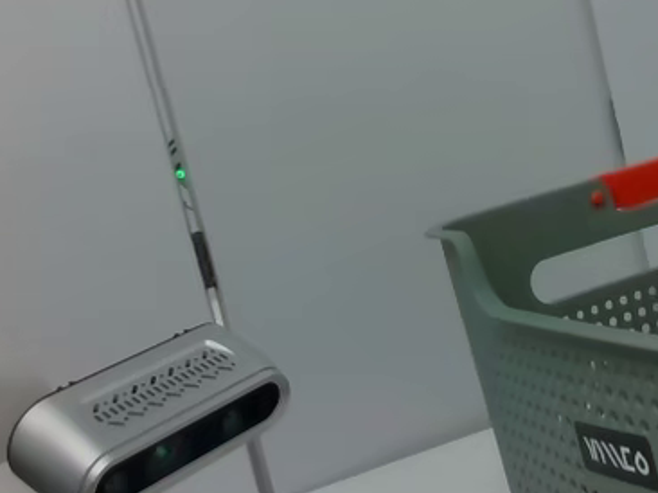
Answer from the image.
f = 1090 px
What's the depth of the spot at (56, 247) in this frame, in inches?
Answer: 31.3 inches
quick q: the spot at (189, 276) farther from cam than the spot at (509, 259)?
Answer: yes
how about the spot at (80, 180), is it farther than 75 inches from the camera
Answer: no
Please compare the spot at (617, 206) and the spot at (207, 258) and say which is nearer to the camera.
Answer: the spot at (617, 206)
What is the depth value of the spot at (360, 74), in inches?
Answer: 32.7 inches
